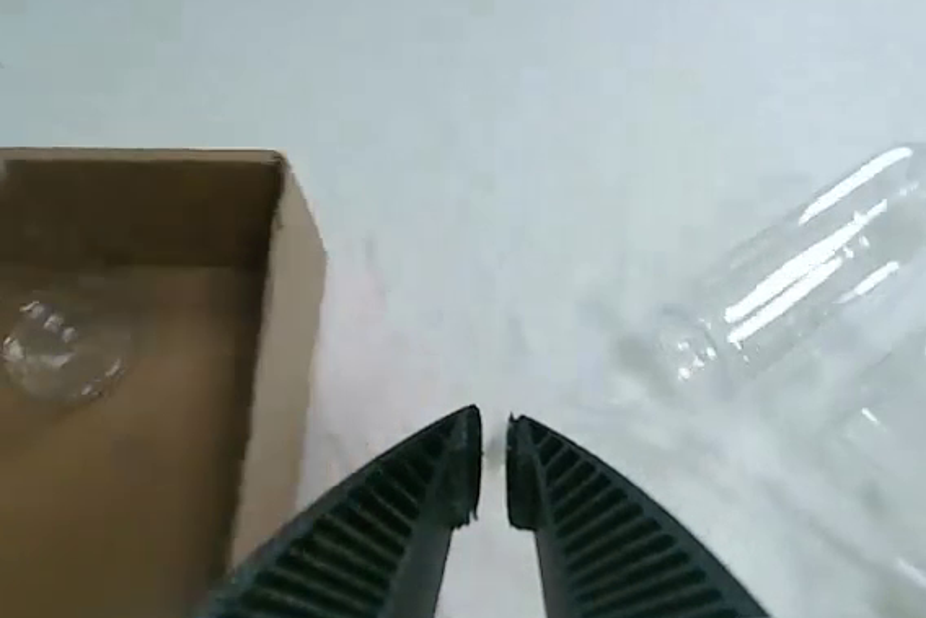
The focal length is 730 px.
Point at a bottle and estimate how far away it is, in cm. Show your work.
Location: (903, 207)
Edge pixels: (775, 223), (834, 313)
Span in pixels = sqrt((834 - 775)^2 + (313 - 223)^2) = 108 px
Physical span ≈ 3.5 cm
Distance from the camera = focal length * physical span / span in pixels = 730 * 3.5 / 108 = 23.7 cm
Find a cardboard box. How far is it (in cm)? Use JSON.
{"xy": [142, 488], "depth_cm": 20.5}
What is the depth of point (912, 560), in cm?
20.1
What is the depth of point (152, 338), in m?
0.221
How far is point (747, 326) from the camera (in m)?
0.227
